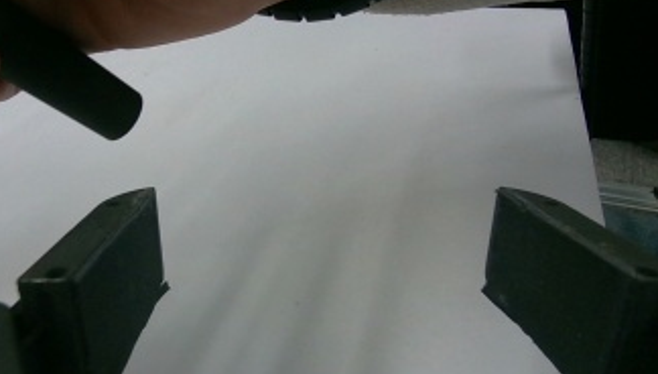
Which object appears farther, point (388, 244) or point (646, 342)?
point (388, 244)

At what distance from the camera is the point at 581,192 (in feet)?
0.95

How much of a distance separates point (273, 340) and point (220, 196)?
0.377 feet

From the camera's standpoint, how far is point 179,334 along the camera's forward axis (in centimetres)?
20.8

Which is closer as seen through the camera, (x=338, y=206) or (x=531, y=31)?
(x=338, y=206)

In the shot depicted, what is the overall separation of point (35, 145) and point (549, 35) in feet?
1.69

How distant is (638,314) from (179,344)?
0.19m

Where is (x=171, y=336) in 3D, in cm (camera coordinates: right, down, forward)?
(-7.6, 7.2, 20.7)

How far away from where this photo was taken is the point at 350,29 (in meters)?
0.53

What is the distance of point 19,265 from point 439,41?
44.0cm

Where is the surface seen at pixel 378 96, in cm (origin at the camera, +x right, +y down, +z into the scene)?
(4.3, -8.0, 39.5)

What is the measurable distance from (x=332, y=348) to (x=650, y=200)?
3.825ft

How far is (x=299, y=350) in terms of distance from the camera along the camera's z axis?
0.667 ft

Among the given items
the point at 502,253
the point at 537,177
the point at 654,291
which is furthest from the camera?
the point at 537,177

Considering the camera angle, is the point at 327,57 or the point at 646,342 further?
the point at 327,57

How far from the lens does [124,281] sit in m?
0.08

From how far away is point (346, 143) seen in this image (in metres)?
0.34

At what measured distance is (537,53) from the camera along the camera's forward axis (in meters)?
0.46

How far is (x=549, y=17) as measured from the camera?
0.54 metres

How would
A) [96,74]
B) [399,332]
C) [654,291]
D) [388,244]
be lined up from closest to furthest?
[654,291] < [96,74] < [399,332] < [388,244]

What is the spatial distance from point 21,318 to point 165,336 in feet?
0.52

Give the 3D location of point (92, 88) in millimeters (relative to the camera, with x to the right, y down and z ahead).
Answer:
(-90, -38, 159)

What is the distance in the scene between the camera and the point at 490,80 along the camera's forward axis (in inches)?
16.31
